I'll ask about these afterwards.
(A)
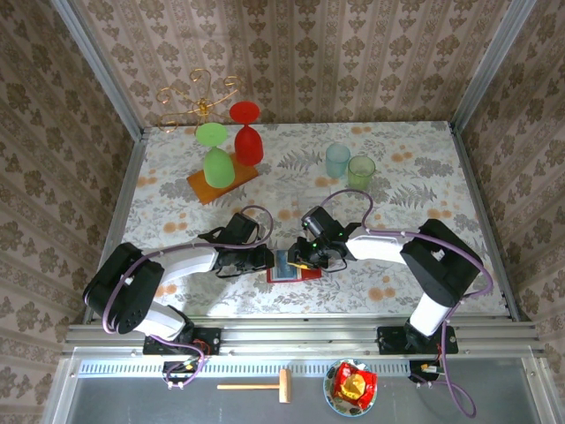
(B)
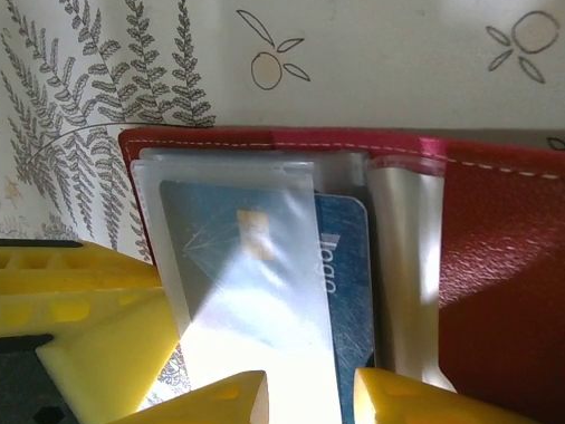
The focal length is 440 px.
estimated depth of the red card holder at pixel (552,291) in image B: 6.0 cm
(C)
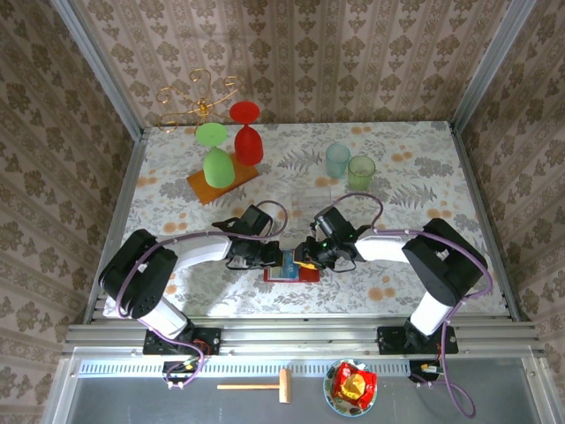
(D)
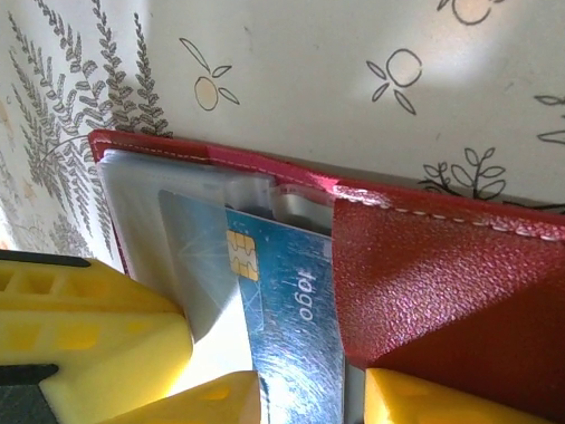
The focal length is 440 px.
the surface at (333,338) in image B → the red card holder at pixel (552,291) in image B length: 4.5 cm
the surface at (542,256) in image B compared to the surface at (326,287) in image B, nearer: the surface at (542,256) in image B
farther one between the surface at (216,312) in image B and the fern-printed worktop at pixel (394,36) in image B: the surface at (216,312) in image B
